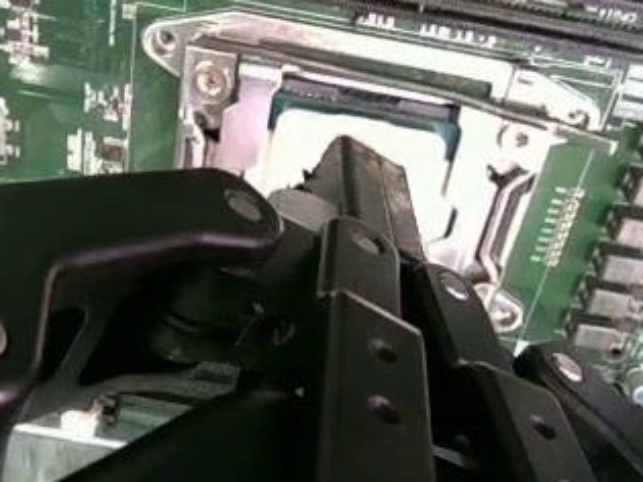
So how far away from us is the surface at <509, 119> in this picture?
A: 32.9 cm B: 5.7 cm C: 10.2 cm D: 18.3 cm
D
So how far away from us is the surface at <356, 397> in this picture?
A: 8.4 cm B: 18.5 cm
A
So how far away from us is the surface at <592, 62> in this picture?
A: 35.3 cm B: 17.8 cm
B
